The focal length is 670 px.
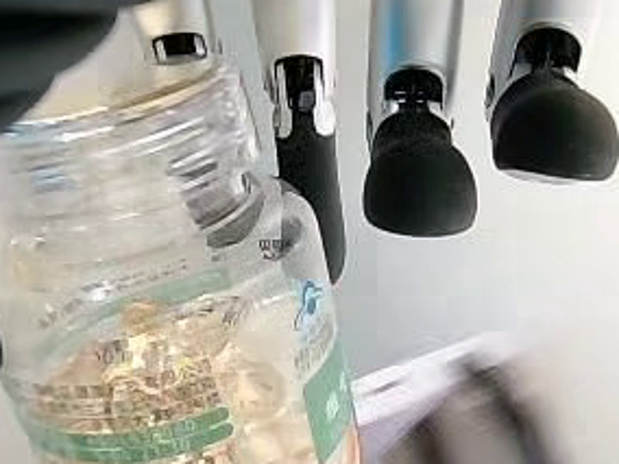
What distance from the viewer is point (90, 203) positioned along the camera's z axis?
0.271 ft

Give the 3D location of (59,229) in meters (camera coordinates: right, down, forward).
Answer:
(-0.029, 0.000, 0.083)

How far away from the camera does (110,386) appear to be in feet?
0.279

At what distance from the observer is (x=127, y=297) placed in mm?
84

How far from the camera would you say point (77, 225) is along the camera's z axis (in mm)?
83

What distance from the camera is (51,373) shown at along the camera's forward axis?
3.37 inches

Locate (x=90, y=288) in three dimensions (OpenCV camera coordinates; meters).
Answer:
(-0.026, 0.007, 0.084)

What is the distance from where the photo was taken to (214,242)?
8.6 centimetres

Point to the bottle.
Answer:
(192, 434)

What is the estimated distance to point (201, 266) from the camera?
0.281 ft

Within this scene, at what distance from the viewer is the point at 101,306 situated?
0.277ft
